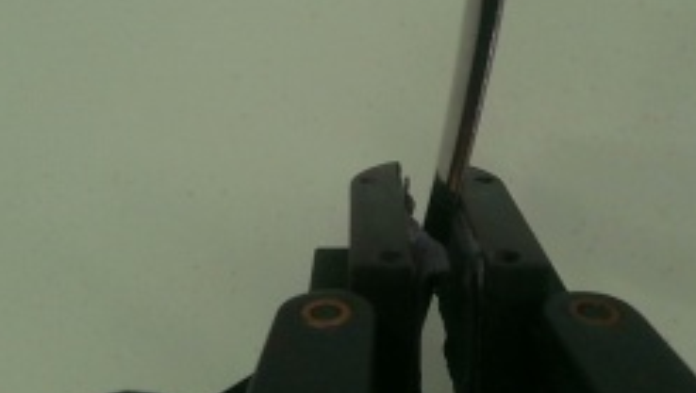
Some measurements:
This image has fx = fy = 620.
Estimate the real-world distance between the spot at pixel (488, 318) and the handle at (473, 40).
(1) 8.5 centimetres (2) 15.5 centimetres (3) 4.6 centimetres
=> 1
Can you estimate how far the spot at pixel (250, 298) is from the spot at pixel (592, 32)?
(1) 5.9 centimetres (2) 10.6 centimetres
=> 2
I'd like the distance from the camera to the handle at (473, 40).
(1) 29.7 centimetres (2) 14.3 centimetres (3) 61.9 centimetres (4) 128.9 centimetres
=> 2
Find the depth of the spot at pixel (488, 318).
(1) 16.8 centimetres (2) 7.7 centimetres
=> 2
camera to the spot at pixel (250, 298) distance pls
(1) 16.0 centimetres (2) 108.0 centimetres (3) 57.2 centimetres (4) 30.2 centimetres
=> 1
